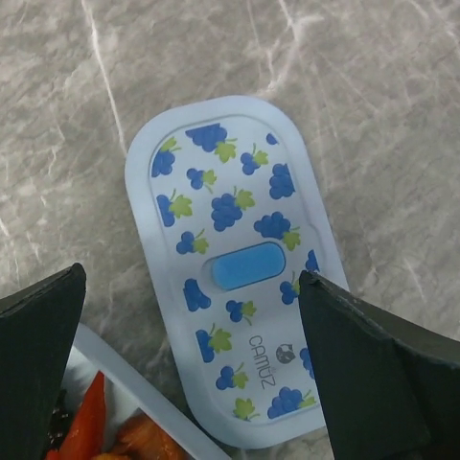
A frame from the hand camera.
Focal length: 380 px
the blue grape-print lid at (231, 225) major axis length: 187 millimeters
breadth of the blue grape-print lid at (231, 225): 102 millimeters
